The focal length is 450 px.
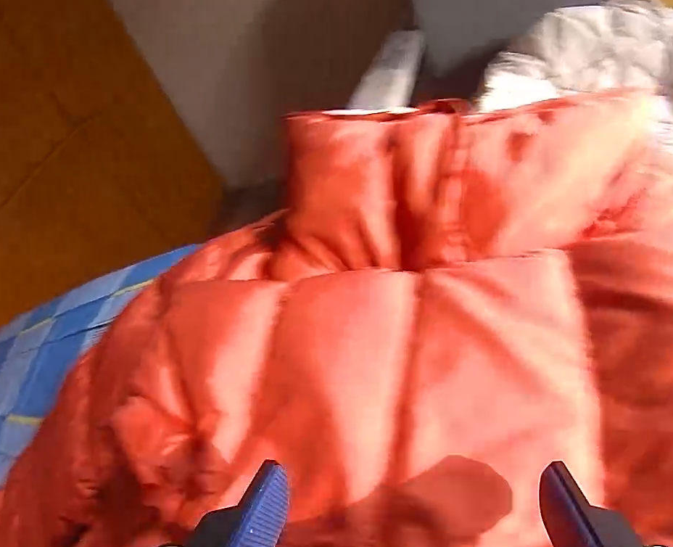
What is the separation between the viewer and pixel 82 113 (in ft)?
3.622

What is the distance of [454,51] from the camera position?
0.764 meters

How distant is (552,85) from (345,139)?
0.447 meters

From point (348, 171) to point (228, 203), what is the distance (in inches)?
57.25

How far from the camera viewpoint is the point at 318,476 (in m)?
0.145

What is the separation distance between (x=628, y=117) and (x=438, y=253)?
0.450 ft

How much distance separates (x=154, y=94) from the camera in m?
1.356

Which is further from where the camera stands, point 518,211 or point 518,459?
point 518,211

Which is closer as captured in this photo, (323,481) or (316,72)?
(323,481)

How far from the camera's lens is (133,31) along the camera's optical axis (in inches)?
48.68

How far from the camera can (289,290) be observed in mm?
219

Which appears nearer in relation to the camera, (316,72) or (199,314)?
(199,314)

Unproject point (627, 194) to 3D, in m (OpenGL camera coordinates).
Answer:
(0.148, 0.048, -0.197)

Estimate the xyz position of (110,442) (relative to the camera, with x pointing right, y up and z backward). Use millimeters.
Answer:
(-142, -93, -235)

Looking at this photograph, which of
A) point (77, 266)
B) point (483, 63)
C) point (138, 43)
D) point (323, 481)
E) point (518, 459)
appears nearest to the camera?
point (518, 459)

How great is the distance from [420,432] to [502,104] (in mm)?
514

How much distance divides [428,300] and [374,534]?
0.094 metres

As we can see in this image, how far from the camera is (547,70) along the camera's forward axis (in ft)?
1.757

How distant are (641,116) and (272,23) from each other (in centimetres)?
118.2

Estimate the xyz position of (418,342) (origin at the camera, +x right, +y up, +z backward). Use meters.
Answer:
(0.031, -0.026, -0.166)

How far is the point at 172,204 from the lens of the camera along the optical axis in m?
1.411

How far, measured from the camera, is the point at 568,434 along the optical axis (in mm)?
121

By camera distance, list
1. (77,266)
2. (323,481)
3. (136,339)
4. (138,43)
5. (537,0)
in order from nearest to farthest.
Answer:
1. (323,481)
2. (136,339)
3. (537,0)
4. (77,266)
5. (138,43)
